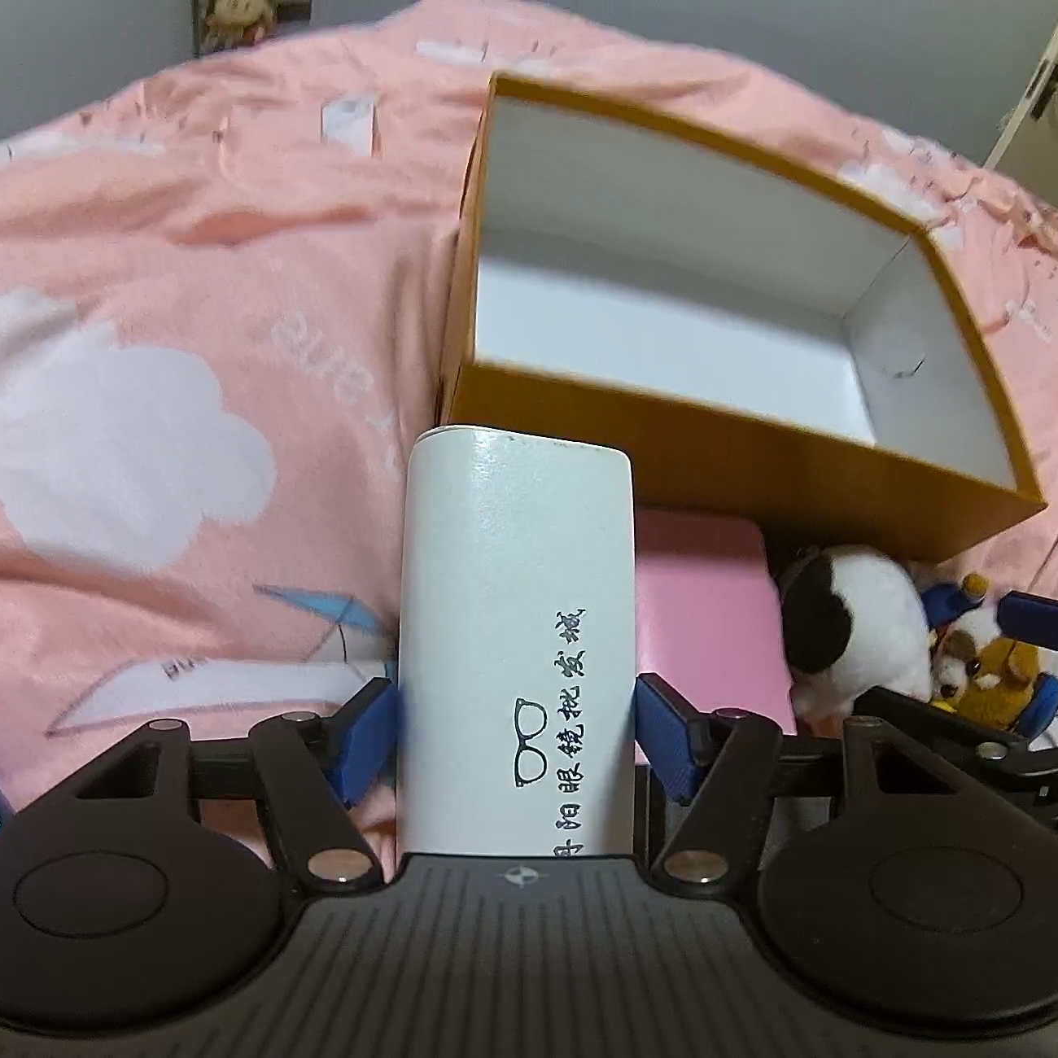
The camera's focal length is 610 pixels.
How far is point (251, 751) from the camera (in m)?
0.086
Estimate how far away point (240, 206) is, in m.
0.274
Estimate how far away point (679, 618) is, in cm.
22.0
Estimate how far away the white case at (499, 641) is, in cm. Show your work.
Real size ≈ 5.7 cm
Opposite edges: (399, 640), (635, 644)
Size in the image = √((635 - 399)² + (644 - 640)²) = 236 px
Depth = focal length · real size / size in the image = 610 · 5.7 / 236 = 14.7 cm
